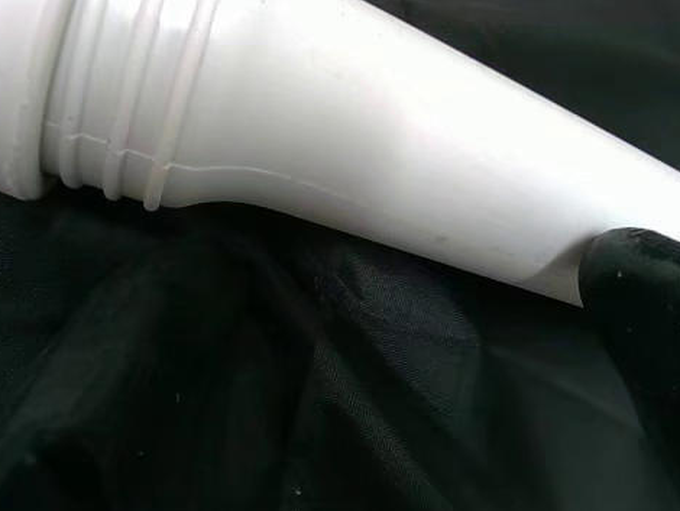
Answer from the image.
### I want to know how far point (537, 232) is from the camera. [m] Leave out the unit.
0.096

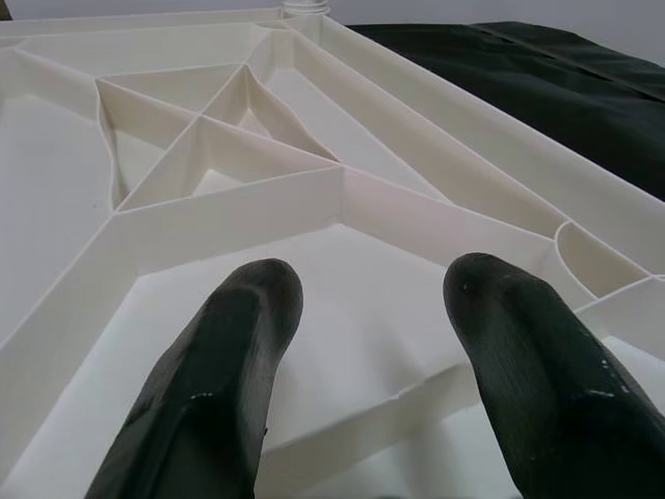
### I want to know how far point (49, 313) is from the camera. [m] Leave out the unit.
0.134

